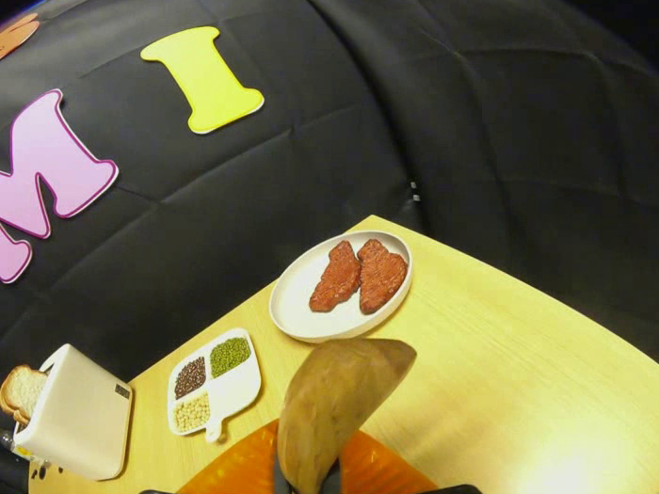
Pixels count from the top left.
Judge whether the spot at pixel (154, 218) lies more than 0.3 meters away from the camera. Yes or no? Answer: Yes.
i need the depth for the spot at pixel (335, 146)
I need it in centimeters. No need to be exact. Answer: About 68 centimeters from the camera.
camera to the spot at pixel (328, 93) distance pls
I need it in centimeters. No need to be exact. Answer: Maybe 64 centimeters.
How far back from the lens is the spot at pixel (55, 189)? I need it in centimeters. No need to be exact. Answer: It's 39 centimeters away.
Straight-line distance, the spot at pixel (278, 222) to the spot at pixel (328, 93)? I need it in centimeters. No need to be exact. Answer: My estimate is 37 centimeters.
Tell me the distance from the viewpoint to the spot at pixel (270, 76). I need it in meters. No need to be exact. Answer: 0.56 meters or so.
